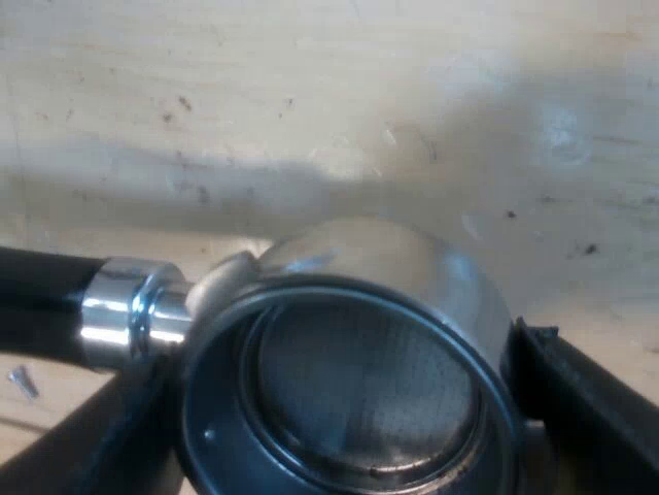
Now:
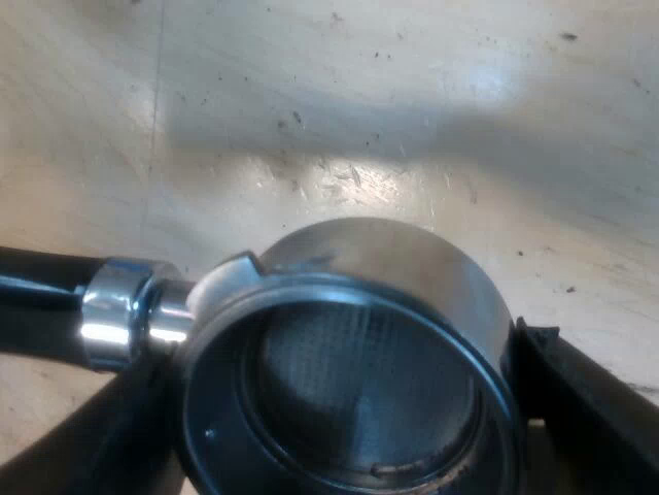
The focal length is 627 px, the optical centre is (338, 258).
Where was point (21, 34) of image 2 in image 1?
out of view
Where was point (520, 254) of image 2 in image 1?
[511, 215]
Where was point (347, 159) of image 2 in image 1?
[259, 143]
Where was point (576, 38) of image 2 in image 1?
out of view
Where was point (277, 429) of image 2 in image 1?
moved
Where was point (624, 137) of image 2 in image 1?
[613, 20]
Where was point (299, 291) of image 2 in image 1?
moved
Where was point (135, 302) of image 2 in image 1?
moved
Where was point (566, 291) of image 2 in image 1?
[585, 254]
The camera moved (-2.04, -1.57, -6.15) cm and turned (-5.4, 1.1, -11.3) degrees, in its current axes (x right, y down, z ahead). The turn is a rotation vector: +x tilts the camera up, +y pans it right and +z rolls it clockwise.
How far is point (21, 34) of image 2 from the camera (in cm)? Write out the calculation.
Same point in image 1: out of view, so can't triangulate
Depth ~ 26.3 cm
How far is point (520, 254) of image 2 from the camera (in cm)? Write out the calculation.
Same point in image 1: (511, 215)
Lens distortion: small
Without the rotation = (511, 215) rotated by (5.4, -1.1, 11.3) degrees = (510, 190)
Shift in y = 190 - 254 = -64 px
Pixels from centre = 190 - 258 = -68 px
Depth = (focal length * move down - pixels from centre * move ahead) / shift = (627 * (-1.57) - (-68) * (-6.15)) / (-64) = (-984.39 - 418.2) / (-64) = -1402.59 / (-64) = 21.9 cm
